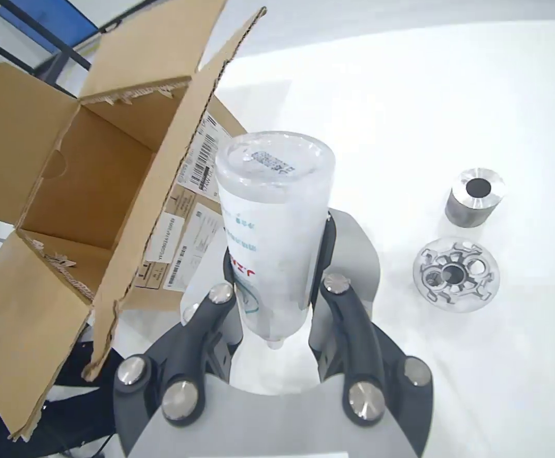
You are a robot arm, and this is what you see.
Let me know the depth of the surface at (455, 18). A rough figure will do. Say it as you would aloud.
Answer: nine hundred fifty millimetres
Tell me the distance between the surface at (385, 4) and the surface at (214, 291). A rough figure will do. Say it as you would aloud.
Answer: one thousand six hundred seventy-two millimetres
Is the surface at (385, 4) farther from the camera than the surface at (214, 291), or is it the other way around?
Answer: the surface at (385, 4)
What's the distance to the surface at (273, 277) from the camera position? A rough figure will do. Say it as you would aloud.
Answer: ninety-four millimetres
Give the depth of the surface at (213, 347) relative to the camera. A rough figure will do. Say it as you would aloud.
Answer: eighty millimetres
